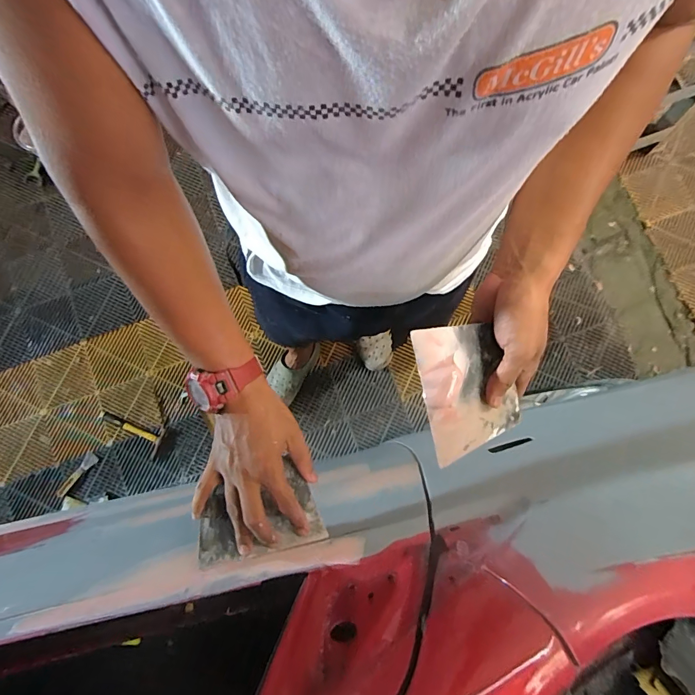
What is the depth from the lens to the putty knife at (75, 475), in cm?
140.0
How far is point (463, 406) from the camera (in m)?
0.402
